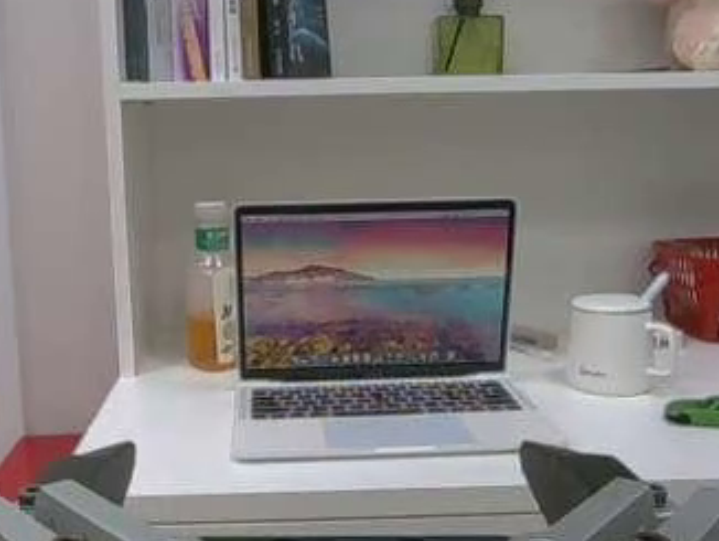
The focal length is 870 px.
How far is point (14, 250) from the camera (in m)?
1.264
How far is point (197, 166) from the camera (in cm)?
124.2
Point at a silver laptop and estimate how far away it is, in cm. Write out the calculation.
Pixel: (373, 303)
Edges: (240, 333), (505, 326)
Span in the image = sqrt((505 - 240)^2 + (333 - 326)^2) = 265 px
Real span: about 29.2 cm
Distance = focal length * real span / span in the image = 870 * 29.2 / 265 = 95.9 cm
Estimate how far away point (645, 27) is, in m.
1.219
